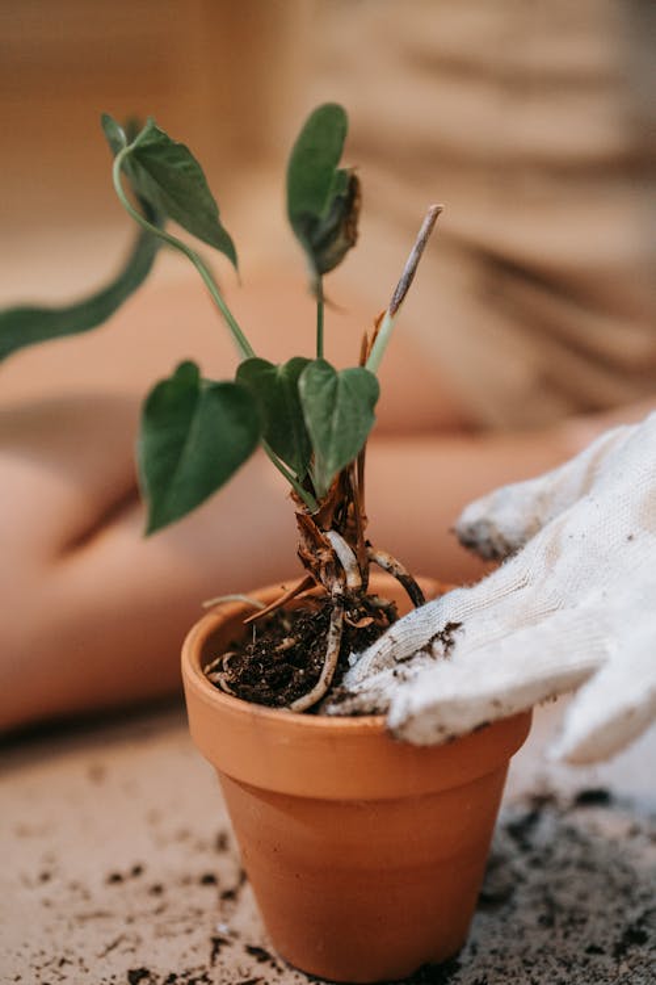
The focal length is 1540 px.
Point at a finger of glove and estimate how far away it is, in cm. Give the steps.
Pixel: (497, 679)
Edges: (390, 724), (605, 632)
Size in pixels = sqrt((605 - 390)**2 + (724 - 632)**2) = 234 px
Physical size ~ 6.8 cm
Distance from the camera = focal length * physical size / size in pixels = 1540 * 6.8 / 234 = 44.8 cm
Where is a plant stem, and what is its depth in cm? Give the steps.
Pixel: (188, 252)
Edges: (114, 158), (253, 355)
Size in pixels = sqrt((253 - 114)**2 + (355 - 158)**2) = 241 px
Physical size ~ 7.8 cm
Distance from the camera = focal length * physical size / size in pixels = 1540 * 7.8 / 241 = 49.8 cm
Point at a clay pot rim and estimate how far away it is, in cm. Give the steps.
Pixel: (251, 707)
Edges: (183, 644), (385, 730)
Size in pixels = sqrt((385 - 183)**2 + (730 - 644)**2) = 220 px
Physical size ~ 6.9 cm
Distance from the camera = focal length * physical size / size in pixels = 1540 * 6.9 / 220 = 48.3 cm
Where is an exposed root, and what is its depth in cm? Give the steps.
Pixel: (328, 659)
Edges: (306, 711), (343, 599)
Size in pixels = sqrt((343 - 306)**2 + (711 - 599)**2) = 118 px
Physical size ~ 3.7 cm
Distance from the camera = focal length * physical size / size in pixels = 1540 * 3.7 / 118 = 48.3 cm
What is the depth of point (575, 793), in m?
0.617
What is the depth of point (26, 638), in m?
0.648
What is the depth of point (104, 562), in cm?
66.7
